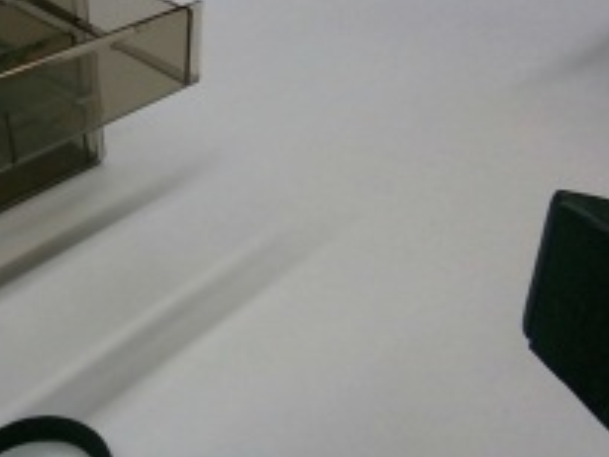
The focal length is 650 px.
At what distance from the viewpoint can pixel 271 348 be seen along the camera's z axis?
0.229 metres

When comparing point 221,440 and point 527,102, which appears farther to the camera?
point 527,102

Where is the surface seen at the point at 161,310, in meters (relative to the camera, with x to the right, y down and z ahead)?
(-0.054, 0.031, 0.238)

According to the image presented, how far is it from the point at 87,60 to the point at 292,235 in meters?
0.124

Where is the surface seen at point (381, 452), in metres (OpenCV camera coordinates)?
(0.023, 0.069, 0.201)

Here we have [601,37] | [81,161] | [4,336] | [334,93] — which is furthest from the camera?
[601,37]

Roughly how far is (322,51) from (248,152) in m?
0.136

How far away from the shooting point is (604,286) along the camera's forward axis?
8.8 cm

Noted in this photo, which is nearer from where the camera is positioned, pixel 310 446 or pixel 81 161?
pixel 310 446

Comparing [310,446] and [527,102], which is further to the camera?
[527,102]

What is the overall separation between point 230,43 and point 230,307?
0.821ft

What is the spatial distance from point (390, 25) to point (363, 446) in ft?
1.153

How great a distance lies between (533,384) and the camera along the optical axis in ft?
0.757

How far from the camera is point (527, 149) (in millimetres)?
358

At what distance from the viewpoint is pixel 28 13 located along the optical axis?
238 mm

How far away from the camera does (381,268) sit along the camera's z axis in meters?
0.270

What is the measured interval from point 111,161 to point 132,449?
166 millimetres

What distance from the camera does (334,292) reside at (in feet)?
0.841

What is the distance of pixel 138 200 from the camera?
29.0 centimetres

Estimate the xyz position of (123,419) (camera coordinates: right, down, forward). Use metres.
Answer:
(-0.058, 0.061, 0.197)

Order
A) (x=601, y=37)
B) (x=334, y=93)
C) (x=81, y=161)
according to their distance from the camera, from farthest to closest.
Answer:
(x=601, y=37)
(x=334, y=93)
(x=81, y=161)

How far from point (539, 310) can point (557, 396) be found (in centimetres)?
14.3

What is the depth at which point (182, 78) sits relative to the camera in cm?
22.7
